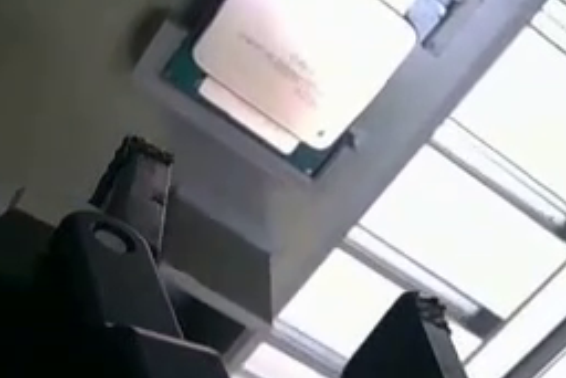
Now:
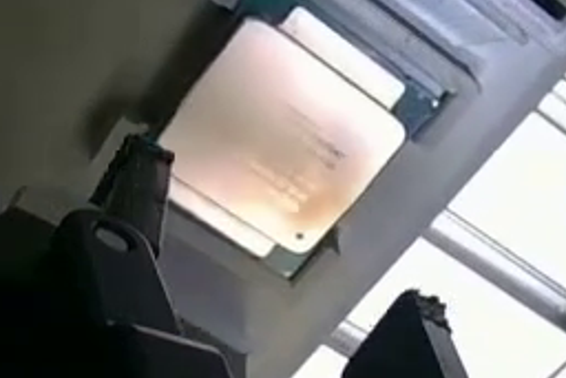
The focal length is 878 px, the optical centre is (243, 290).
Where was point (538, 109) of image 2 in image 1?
[534, 24]
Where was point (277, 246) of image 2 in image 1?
[300, 143]
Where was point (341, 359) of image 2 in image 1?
[354, 263]
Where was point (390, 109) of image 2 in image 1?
[403, 15]
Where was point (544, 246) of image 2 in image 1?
[540, 155]
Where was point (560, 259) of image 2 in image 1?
[554, 168]
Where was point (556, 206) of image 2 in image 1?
[549, 117]
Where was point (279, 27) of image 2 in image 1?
out of view
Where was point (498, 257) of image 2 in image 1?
[498, 165]
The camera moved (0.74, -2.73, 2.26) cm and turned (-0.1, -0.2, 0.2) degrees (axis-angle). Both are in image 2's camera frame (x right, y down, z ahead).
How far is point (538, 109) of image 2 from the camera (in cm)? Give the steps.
Match in image 1: (534, 24)
Lens distortion: small
With the camera's turn undone = (534, 24) rotated by (0.1, 0.2, -0.2) degrees = (537, 21)
Shift in y = 21 - 109 = -88 px
Pixels from centre = 21 - 290 = -269 px
Depth = (focal length · move down - pixels from centre · move ahead) / shift = (878 · (-2.73) - (-269) · 2.26) / (-88) = (-2396.94 - (-607.94)) / (-88) = -1789 / (-88) = 20.3 cm
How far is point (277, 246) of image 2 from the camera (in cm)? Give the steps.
Match in image 1: (300, 143)
Lens distortion: small
With the camera's turn undone = (300, 143) rotated by (0.1, 0.2, -0.2) degrees = (303, 141)
Shift in y = 141 - 246 = -105 px
Pixels from centre = 141 - 290 = -149 px
Depth = (focal length · move down - pixels from centre · move ahead) / shift = (878 · (-2.73) - (-149) · 2.26) / (-105) = (-2396.94 - (-336.74)) / (-105) = -2060.2 / (-105) = 19.6 cm
